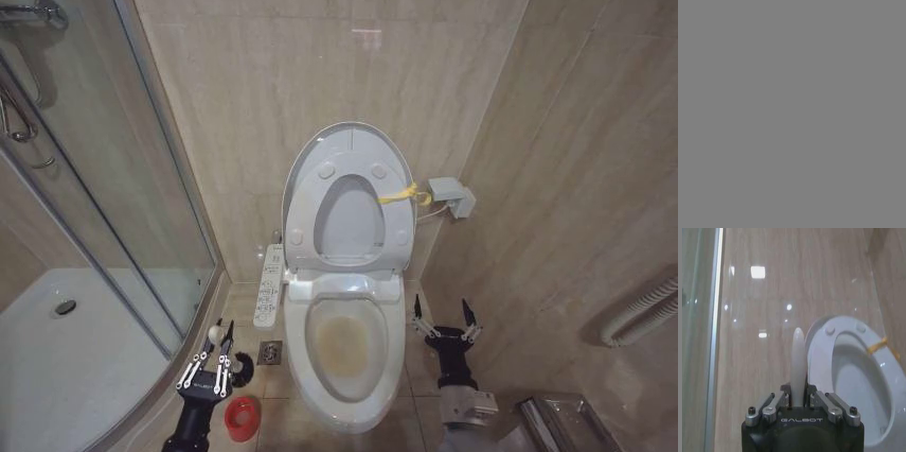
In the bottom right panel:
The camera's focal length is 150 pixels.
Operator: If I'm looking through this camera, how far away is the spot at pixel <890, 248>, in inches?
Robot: 38.1 in or so.
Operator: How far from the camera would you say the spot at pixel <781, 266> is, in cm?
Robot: 100.4 cm.
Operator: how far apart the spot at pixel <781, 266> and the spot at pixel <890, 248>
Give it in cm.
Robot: Somewhere around 70.2 cm.
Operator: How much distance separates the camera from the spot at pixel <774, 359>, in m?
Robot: 0.791 m from the camera.
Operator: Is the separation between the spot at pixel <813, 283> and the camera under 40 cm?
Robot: no
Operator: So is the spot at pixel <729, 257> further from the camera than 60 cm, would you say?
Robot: yes
